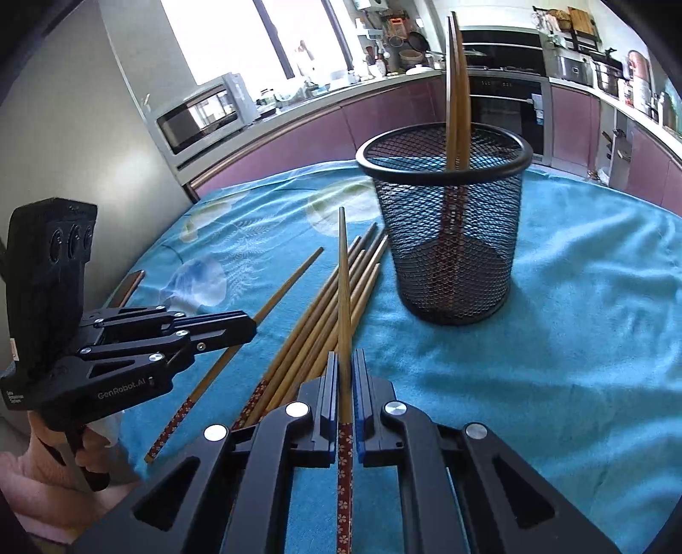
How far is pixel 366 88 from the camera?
0.975m

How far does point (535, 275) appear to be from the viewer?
148 mm

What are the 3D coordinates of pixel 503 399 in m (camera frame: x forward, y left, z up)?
(0.108, -0.082, -0.053)

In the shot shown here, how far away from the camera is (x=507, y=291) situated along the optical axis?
0.145 metres

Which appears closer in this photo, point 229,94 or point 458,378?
point 458,378

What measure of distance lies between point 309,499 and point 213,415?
0.092 m

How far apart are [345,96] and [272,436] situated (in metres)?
1.245

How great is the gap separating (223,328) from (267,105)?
150.6cm

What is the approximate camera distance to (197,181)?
62.0 cm

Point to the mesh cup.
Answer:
(448,239)

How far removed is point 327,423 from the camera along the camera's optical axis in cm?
7.7

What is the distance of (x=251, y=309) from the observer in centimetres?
21.6

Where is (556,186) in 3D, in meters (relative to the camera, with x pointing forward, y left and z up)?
(0.201, -0.239, 0.122)

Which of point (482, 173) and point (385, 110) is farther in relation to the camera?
point (385, 110)

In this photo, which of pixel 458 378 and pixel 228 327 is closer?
pixel 458 378

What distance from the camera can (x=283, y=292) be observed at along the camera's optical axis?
0.211m

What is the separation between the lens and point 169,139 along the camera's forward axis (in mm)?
643

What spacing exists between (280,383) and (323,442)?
0.086m
